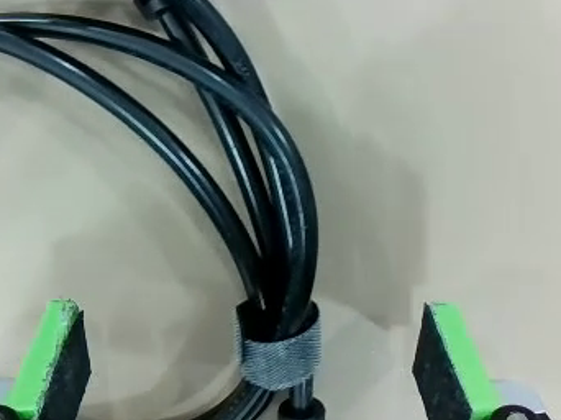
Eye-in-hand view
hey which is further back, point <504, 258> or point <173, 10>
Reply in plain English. That would be point <504, 258>.
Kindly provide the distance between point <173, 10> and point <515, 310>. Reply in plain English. My estimate is 128 mm.
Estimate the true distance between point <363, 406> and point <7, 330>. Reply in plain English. I get 105 mm.
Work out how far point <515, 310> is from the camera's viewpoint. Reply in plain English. Point <515, 310> sits about 168 mm away.
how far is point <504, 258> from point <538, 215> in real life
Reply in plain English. Roughly 16 mm.
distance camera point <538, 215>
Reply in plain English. Its depth is about 162 mm.
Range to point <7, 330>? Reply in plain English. 153 mm.
